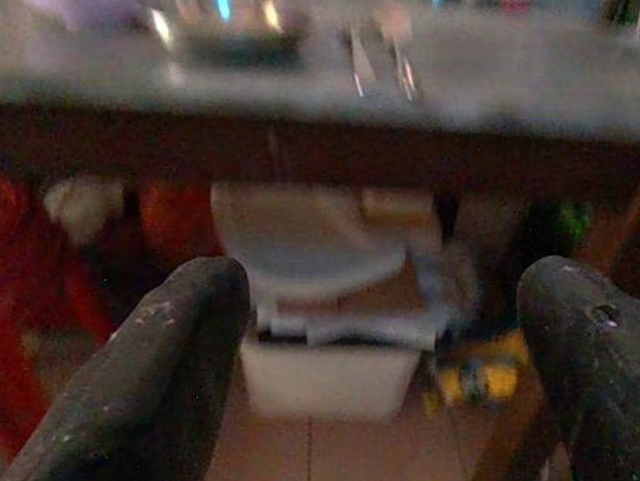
Estimate the distance between the camera and point (117, 23).
[a] 0.587 metres
[b] 0.403 metres
[c] 0.190 metres
[d] 0.276 metres
b
Estimate the distance between the camera and point (421, 479).
[a] 1.662 metres
[b] 0.830 metres
b
Estimate the distance between the camera and point (378, 269).
[a] 0.830 metres
[b] 1.258 metres
a
Estimate the distance between the camera and point (10, 92).
[a] 0.342 metres
[b] 0.193 metres
a
Estimate the distance between the camera and point (388, 461).
[a] 0.852 metres
[b] 1.568 metres
a
Estimate the distance between the camera and point (338, 232).
[a] 1.285 metres
[b] 1.819 metres
[c] 0.908 metres
c
What depth would a depth sensor at the camera report for point (311, 444)?
[a] 0.443 metres
[b] 0.874 metres
[c] 1.726 metres
b
Point (10, 92) is how far from point (117, 23)?
[a] 0.202 metres
[b] 0.103 metres
b
